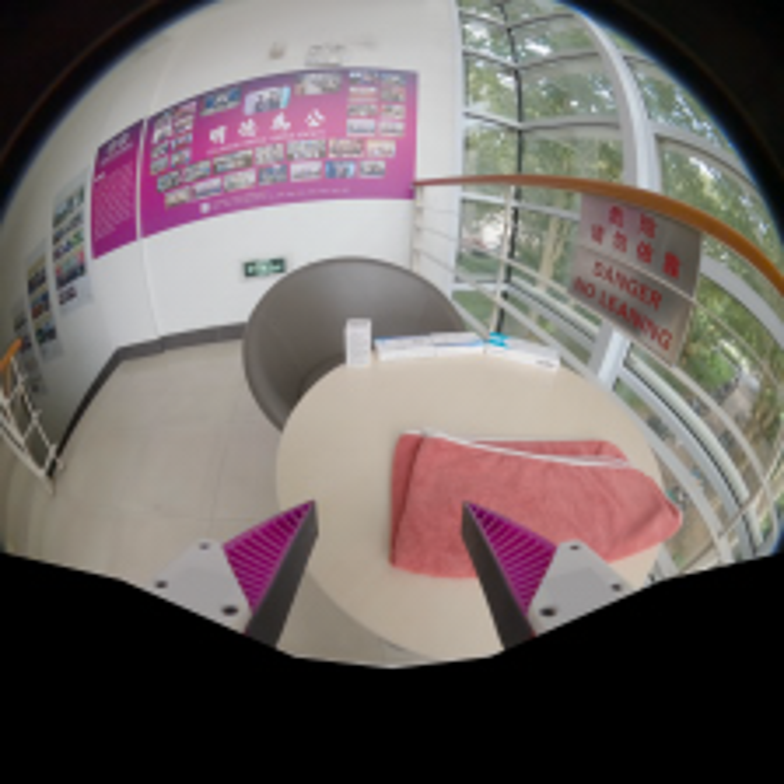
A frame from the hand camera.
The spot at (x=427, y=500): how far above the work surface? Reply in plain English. Its height is 1.8 centimetres.
